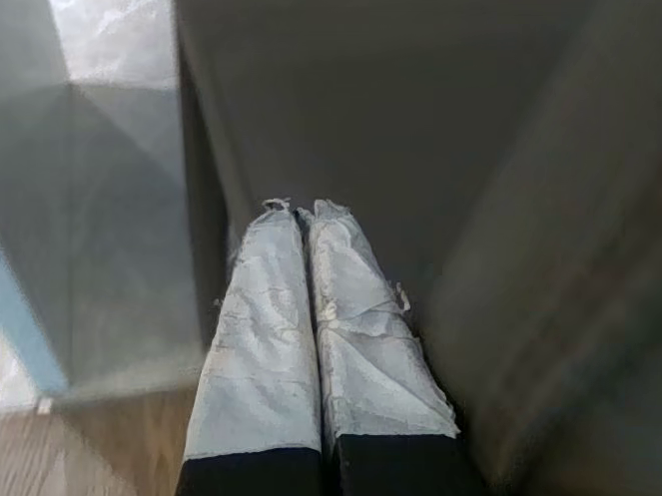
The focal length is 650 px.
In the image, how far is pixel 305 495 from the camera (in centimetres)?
7.3

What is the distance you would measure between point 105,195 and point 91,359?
0.958ft

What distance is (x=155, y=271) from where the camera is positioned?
931 millimetres

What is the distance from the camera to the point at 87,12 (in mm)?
1266

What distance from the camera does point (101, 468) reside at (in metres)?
0.75

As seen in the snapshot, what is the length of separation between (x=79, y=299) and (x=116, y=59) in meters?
0.54

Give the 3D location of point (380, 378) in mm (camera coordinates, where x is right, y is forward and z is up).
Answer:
(6, 91, -18)

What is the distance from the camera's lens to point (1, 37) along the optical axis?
65.8 centimetres

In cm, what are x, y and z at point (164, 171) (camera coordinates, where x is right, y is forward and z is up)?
(-27.7, 104.6, 12.7)

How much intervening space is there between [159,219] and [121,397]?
29.8 cm

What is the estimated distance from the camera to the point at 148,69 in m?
1.19

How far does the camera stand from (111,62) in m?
1.19

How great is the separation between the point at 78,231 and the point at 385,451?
3.146 ft

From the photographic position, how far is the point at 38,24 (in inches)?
35.26

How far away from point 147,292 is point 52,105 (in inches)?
12.69

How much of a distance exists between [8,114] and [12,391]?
0.36 metres

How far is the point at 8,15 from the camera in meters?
0.70

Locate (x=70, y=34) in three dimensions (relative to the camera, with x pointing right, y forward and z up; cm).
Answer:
(-51.2, 122.2, 42.0)
